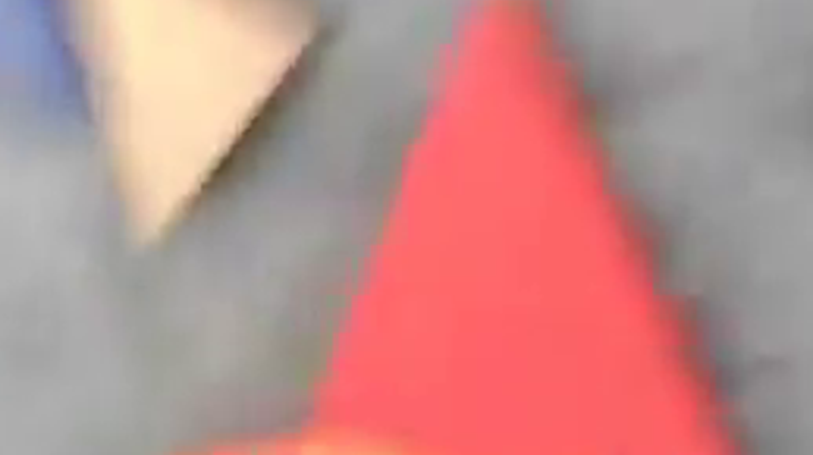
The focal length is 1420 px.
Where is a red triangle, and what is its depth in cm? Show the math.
Location: (510, 349)
Edges: (314, 422), (649, 271)
Apparent span = √((649 − 314)² + (422 − 271)²) = 367 px
Physical span ≈ 5.2 cm
Depth = focal length × physical span / apparent span = 1420 × 5.2 / 367 = 20.1 cm
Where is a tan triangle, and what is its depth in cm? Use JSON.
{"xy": [189, 42], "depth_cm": 17.5}
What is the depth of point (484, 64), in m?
0.171
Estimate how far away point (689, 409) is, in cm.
19.3
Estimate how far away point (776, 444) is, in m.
0.199
